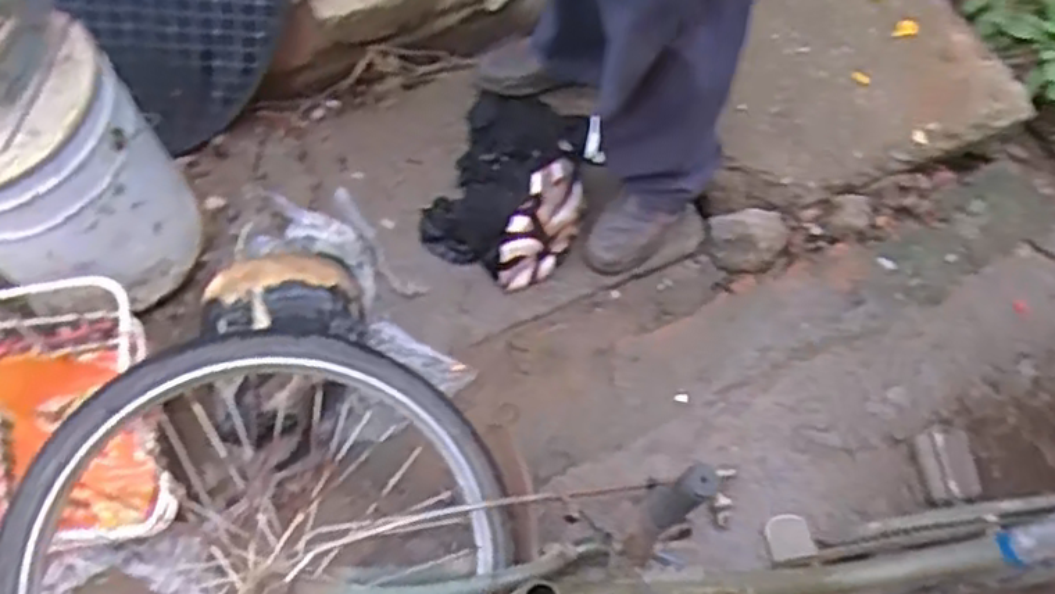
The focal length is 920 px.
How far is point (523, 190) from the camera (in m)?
1.34
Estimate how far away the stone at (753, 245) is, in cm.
142.2
